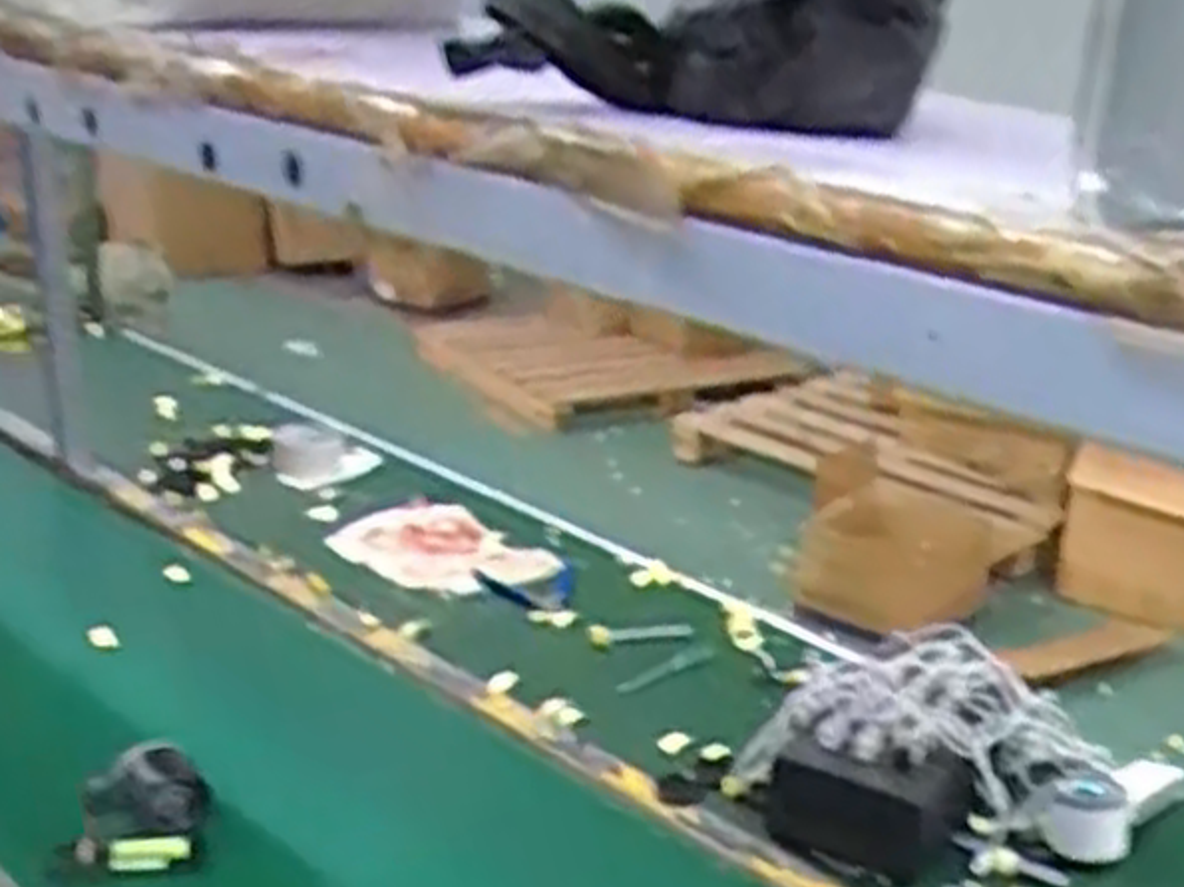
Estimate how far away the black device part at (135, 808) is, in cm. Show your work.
Edge pixels: (80, 801), (212, 801)
Actual size ≈ 9.9 cm
Apparent size = 212 - 80 = 132 px
Focal length ≈ 1460 px
Distance = focal length · actual size / apparent size = 1460 · 9.9 / 132 = 109.5 cm
